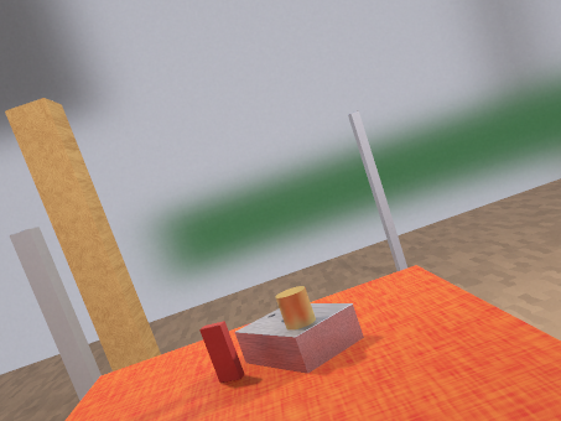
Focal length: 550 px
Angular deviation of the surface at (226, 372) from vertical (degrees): 0
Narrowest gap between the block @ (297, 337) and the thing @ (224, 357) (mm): 26
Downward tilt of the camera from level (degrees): 4
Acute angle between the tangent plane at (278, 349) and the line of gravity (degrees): 0
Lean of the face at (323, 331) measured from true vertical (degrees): 0
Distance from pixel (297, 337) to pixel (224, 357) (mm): 116
